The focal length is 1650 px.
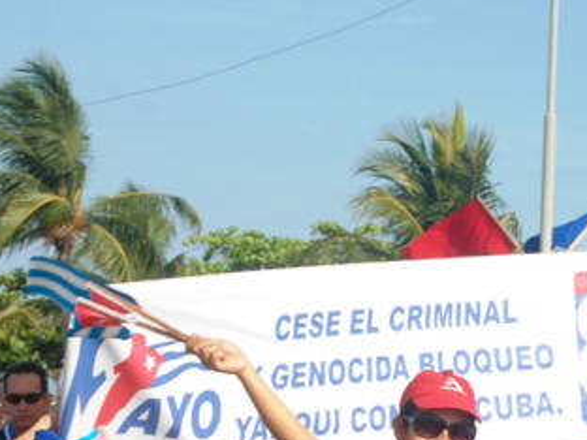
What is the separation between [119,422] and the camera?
731 centimetres

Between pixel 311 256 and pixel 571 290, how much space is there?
30271mm

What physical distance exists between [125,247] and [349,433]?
94.2 feet

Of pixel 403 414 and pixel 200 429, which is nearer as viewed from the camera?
pixel 403 414

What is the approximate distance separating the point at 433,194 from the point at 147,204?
656cm

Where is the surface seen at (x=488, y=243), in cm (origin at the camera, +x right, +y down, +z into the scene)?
(110, 13, 929)

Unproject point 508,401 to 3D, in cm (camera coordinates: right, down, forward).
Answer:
(96, 81, 733)

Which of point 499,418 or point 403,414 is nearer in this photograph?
point 403,414

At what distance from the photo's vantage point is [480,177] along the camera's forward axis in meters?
33.9

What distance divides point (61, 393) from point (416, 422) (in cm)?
345

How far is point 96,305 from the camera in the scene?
5.30m

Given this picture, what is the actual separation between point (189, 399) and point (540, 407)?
5.17 feet

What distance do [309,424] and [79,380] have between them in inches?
40.5

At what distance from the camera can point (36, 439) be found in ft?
20.3

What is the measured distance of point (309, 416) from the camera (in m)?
7.20

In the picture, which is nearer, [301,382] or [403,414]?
[403,414]

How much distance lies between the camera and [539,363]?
24.2 ft

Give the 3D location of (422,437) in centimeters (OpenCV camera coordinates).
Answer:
(33, 56, 424)

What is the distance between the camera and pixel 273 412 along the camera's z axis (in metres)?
4.11

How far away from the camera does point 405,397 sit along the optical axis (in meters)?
4.29

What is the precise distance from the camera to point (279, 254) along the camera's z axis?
63154 mm
